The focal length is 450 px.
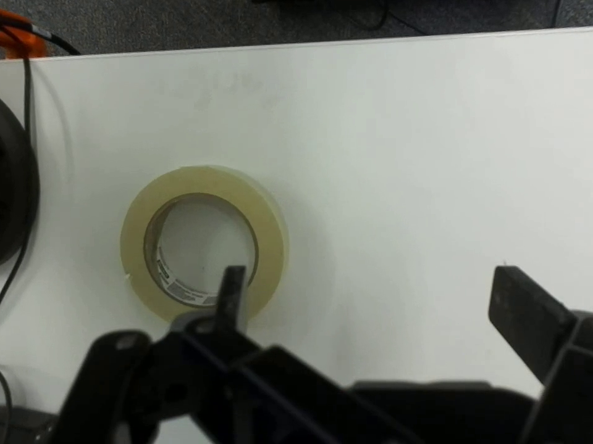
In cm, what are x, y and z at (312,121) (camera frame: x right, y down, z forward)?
(1.0, -6.6, 29.9)

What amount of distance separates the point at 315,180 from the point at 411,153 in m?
0.06

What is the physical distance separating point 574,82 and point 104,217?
0.33 meters

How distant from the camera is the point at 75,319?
1.168 ft

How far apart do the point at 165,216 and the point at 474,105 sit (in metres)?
0.22

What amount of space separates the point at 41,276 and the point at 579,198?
388 mm

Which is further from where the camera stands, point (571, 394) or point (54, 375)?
point (54, 375)

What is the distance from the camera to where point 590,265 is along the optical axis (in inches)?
11.77

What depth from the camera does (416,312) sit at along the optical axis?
317mm

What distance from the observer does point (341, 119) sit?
29.7 cm

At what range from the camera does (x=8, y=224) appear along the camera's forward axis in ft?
1.08

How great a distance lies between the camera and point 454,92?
28.6 centimetres

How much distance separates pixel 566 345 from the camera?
10.4 centimetres

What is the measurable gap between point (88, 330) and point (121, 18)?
936 mm

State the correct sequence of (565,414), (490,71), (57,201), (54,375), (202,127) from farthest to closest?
(54,375), (57,201), (202,127), (490,71), (565,414)

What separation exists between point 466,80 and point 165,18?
3.105ft

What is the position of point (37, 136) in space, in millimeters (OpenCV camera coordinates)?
(-192, -64, 330)

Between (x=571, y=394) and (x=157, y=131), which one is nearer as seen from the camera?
(x=571, y=394)

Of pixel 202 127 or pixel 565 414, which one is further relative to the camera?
pixel 202 127

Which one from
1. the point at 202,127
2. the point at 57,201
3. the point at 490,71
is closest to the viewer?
the point at 490,71

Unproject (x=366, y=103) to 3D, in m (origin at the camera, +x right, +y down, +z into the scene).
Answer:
(0.045, -0.076, 0.293)

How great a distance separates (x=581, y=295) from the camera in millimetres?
303

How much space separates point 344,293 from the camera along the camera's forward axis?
1.051ft
